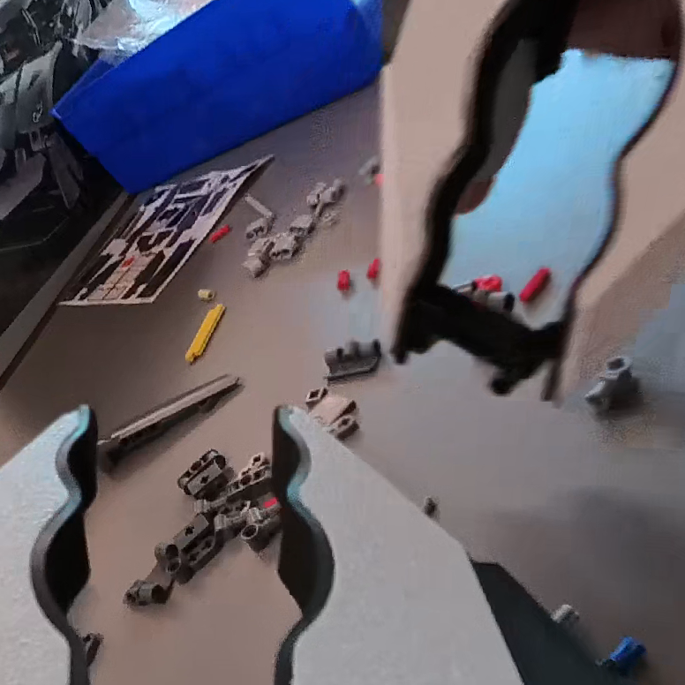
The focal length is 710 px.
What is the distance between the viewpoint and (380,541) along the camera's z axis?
97mm

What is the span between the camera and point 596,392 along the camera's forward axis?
0.237 m

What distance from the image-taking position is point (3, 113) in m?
0.643

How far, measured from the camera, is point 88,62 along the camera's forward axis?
717 millimetres

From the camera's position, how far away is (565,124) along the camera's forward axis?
38.5 centimetres

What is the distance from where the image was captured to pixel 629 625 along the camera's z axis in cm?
18.2

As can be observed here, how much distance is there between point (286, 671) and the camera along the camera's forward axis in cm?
7.2

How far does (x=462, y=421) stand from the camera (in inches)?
10.35
